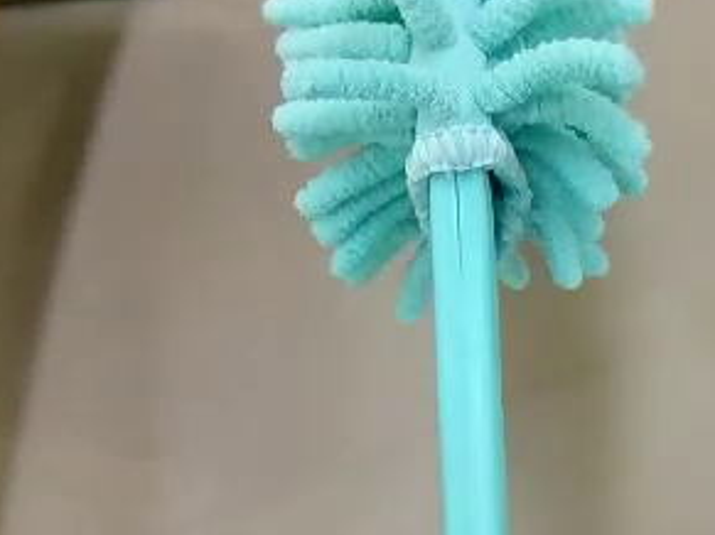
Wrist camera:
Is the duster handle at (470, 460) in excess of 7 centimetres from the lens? Yes
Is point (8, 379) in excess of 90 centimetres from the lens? No
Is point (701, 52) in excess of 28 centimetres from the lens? Yes
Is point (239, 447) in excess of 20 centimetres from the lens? Yes
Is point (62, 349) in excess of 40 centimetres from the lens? Yes
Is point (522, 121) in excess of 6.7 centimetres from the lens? Yes
